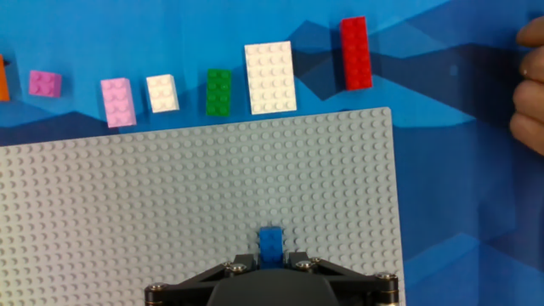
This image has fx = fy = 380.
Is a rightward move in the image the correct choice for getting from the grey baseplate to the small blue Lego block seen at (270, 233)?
yes
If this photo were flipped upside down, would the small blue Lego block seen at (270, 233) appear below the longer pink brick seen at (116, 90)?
no
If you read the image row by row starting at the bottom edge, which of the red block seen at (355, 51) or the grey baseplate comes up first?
the grey baseplate
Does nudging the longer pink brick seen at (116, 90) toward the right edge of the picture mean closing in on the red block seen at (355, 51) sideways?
yes
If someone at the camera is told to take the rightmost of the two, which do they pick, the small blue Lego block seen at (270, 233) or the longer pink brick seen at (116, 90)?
the small blue Lego block
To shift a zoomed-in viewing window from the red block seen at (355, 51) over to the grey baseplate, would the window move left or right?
left
